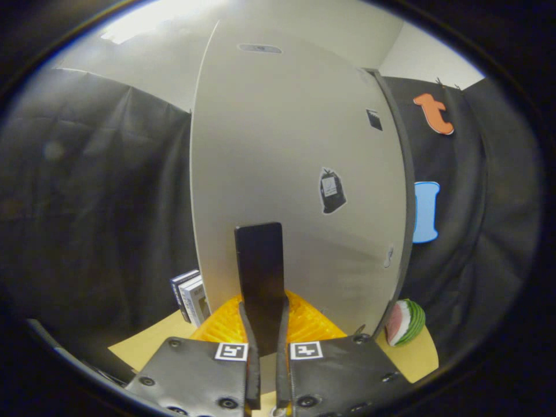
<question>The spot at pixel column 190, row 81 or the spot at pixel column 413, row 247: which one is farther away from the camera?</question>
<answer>the spot at pixel column 190, row 81</answer>
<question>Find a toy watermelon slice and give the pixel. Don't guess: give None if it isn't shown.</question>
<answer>column 406, row 322</answer>
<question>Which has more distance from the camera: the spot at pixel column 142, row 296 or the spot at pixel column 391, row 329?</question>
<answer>the spot at pixel column 142, row 296</answer>
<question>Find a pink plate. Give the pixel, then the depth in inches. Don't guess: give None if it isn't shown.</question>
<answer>None</answer>
